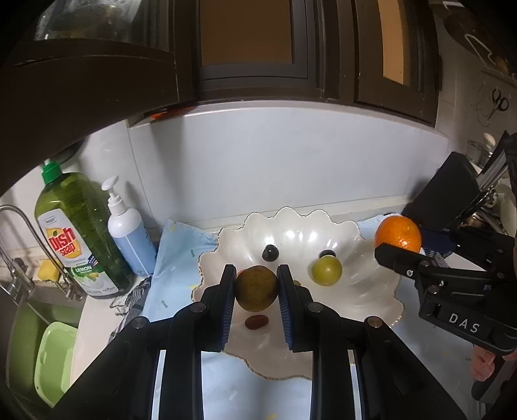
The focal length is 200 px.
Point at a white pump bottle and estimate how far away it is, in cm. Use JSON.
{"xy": [129, 236], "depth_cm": 25.1}
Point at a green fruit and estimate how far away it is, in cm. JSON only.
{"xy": [326, 270], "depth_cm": 26.7}
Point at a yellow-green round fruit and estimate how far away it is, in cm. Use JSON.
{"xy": [256, 288], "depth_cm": 10.2}
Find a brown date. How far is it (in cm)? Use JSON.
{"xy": [256, 321], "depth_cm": 23.4}
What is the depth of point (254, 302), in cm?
10.1
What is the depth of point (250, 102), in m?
0.274
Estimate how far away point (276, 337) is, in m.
0.226
